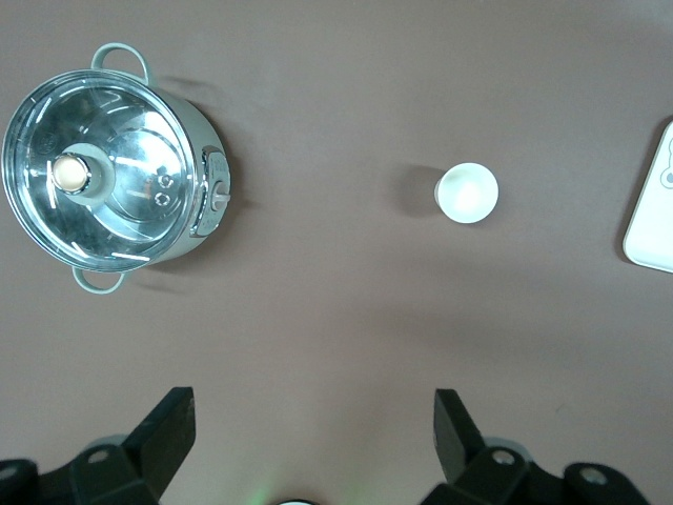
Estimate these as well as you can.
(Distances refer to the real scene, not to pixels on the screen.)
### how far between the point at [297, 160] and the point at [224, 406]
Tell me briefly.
Estimated: 421 mm.

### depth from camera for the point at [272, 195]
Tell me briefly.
619 mm or so.

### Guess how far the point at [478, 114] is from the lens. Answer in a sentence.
The depth is 586 mm.

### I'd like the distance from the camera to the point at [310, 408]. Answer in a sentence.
The camera is 674 mm from the point at [310, 408].

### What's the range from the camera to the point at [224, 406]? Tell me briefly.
Estimated at 680 mm.

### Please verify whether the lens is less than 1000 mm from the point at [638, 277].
Yes.

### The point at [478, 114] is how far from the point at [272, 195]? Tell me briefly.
Close to 324 mm.

